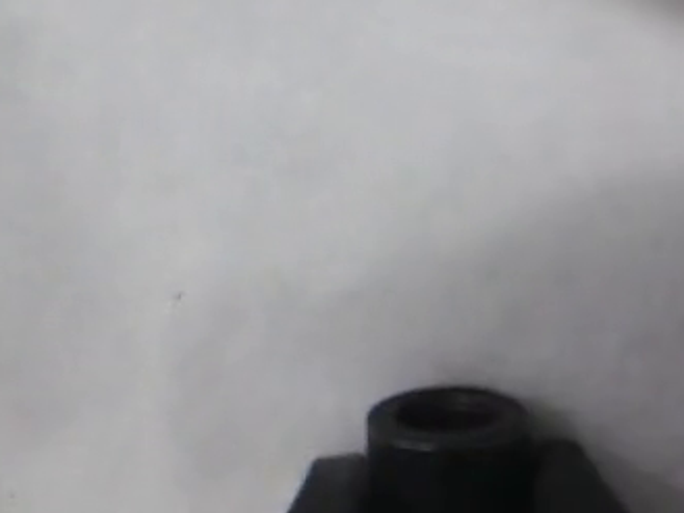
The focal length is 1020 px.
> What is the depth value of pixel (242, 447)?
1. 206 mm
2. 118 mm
2.
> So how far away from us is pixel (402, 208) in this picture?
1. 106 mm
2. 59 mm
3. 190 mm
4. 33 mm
1.
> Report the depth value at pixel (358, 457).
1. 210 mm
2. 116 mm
2.
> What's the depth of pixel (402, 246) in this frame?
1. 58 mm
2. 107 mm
2.
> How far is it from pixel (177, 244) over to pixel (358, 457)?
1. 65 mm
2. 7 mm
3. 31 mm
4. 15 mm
3.
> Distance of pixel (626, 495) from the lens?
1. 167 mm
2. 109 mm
2.
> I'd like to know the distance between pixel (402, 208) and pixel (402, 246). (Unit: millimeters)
4 mm
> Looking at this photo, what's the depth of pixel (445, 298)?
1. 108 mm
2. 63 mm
1.
